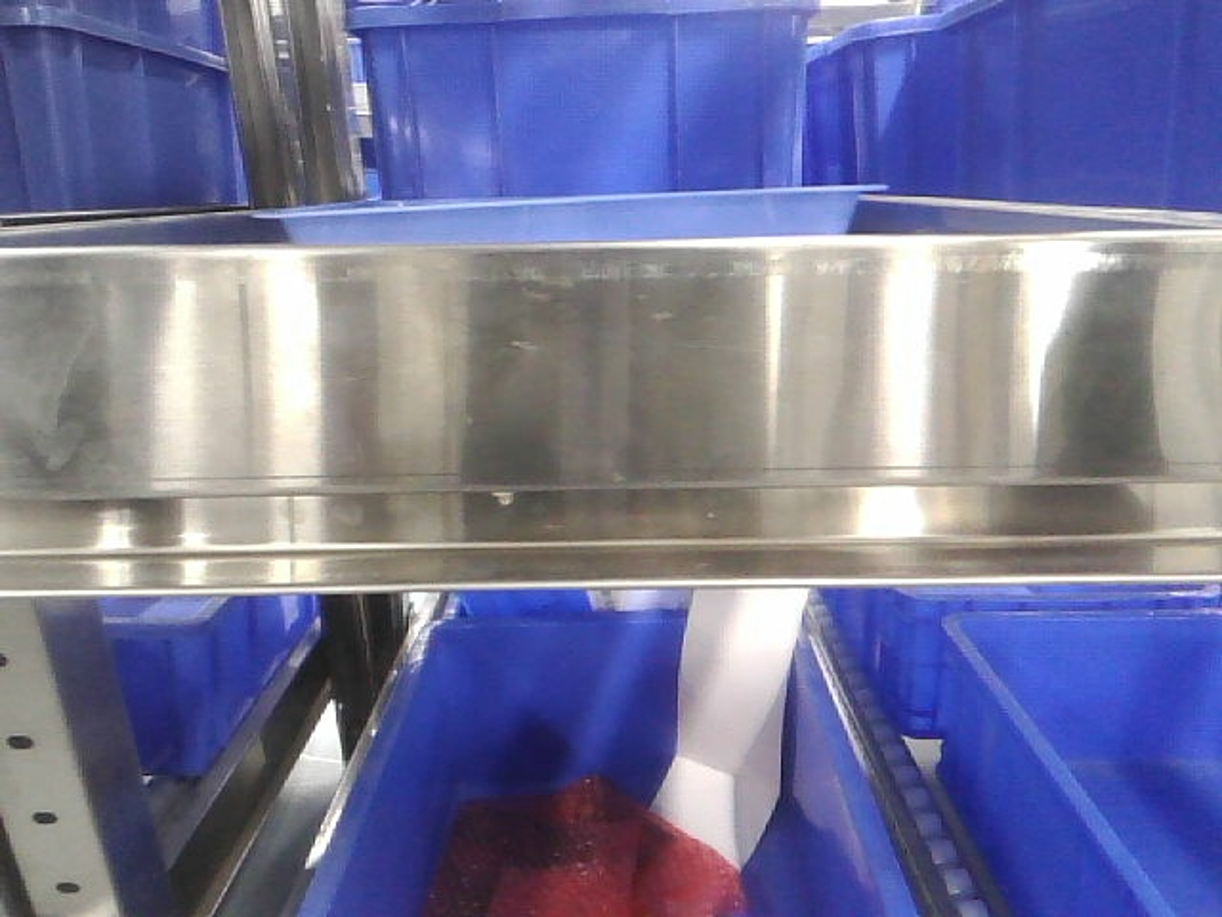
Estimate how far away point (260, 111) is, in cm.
101.3
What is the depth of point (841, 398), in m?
0.258
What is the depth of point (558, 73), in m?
0.720
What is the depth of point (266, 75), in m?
0.961
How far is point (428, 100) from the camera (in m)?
0.722
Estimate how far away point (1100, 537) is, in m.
0.300
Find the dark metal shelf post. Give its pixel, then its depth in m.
(289, 60), 0.955 m
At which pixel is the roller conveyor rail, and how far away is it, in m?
(886, 757), 0.977 m
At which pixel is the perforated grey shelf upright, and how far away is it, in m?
(60, 669), 0.454 m
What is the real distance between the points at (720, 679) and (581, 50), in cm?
54.2
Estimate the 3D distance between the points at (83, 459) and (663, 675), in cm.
68.3
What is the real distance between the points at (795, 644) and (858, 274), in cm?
60.8
